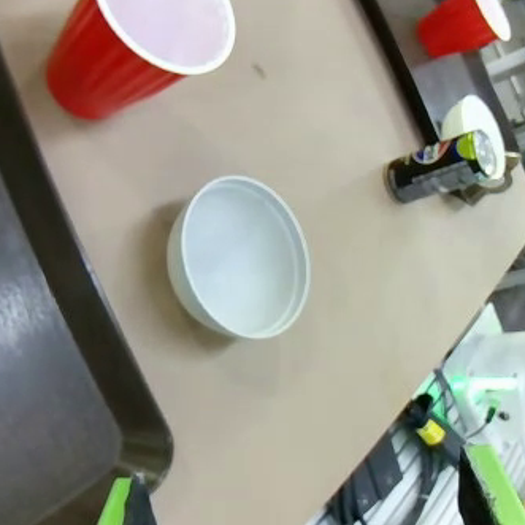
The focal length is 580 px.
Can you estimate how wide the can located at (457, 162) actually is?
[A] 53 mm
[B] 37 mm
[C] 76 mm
A
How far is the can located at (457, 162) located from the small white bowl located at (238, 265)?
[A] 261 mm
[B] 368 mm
A
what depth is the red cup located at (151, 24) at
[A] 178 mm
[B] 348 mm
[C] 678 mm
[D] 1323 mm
B
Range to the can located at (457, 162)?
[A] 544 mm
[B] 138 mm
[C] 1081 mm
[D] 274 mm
A
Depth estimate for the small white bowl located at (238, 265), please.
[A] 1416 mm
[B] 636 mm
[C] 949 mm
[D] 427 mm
D
